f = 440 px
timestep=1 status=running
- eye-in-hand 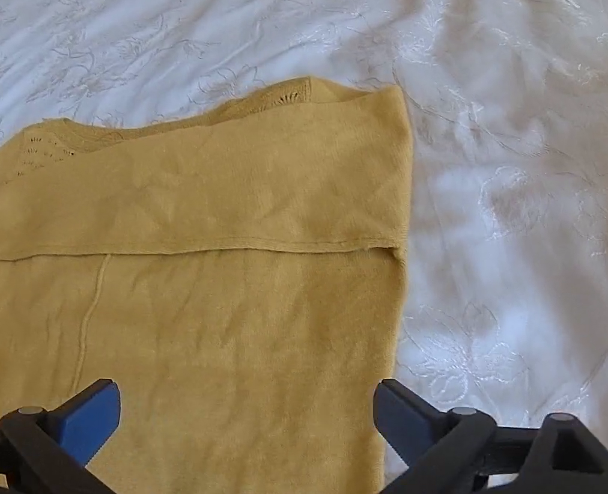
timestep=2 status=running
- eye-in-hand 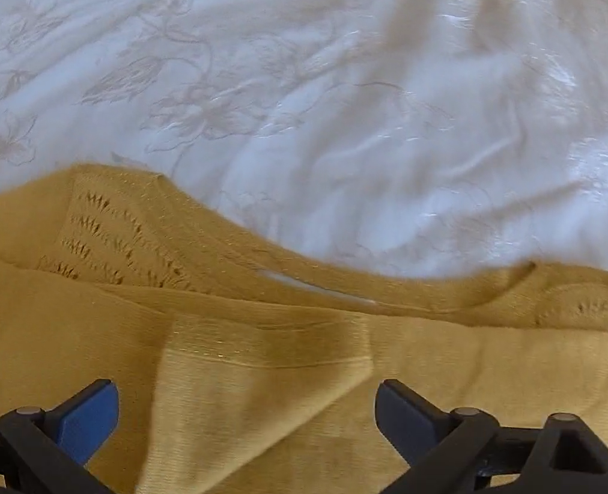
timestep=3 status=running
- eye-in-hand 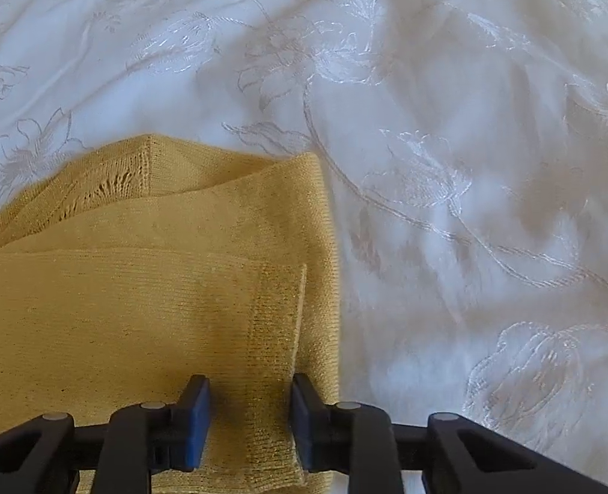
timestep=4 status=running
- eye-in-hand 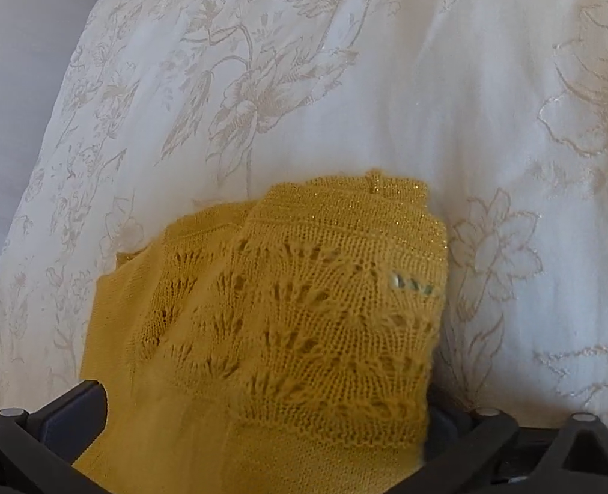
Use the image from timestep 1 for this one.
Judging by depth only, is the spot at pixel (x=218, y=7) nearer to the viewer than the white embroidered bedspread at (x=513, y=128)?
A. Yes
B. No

B

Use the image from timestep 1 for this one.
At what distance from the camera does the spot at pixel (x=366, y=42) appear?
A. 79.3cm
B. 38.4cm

B

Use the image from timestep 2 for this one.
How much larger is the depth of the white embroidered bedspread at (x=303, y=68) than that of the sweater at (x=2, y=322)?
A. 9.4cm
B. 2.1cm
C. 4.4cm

A

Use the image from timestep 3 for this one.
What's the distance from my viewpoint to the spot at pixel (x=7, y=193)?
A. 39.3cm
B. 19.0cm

B

